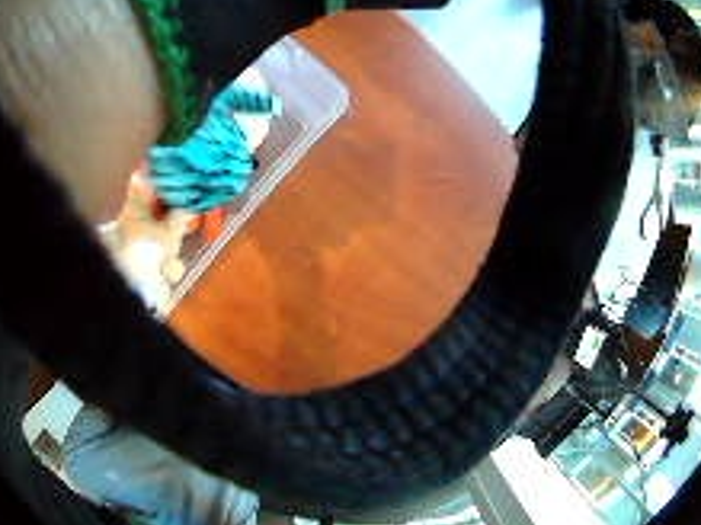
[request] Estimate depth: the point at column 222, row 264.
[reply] 32.1 cm
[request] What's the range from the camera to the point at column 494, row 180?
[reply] 31.7 cm
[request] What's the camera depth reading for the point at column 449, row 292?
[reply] 37.1 cm
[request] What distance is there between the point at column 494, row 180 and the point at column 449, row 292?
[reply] 18.6 cm
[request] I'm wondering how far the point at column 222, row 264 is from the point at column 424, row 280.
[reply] 29.3 cm
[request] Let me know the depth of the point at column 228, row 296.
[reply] 34.3 cm
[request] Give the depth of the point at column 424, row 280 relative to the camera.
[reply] 35.8 cm
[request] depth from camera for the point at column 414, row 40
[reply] 23.2 cm
